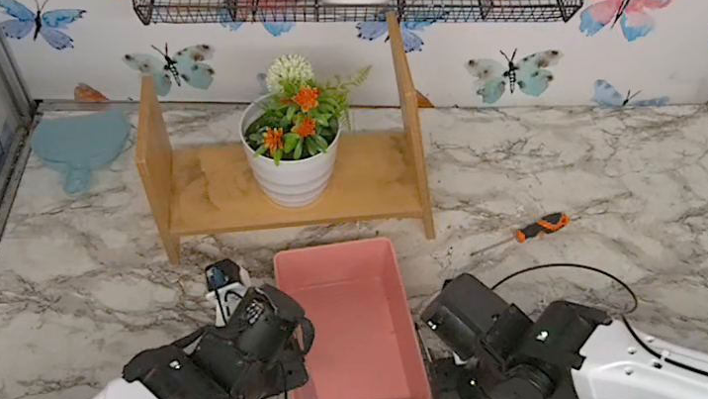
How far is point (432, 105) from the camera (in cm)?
125.4
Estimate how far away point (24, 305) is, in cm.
100.1
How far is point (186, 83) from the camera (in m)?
1.243
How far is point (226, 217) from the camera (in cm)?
101.2
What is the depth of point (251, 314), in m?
0.643
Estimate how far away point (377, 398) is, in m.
0.920
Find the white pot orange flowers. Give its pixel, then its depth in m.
(292, 131), 0.901 m
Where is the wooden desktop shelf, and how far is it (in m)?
(200, 187), 1.035 m
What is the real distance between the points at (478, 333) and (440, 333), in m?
0.038
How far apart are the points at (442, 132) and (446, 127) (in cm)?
1.4
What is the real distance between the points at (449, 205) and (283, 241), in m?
0.253
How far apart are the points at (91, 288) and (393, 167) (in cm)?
44.9
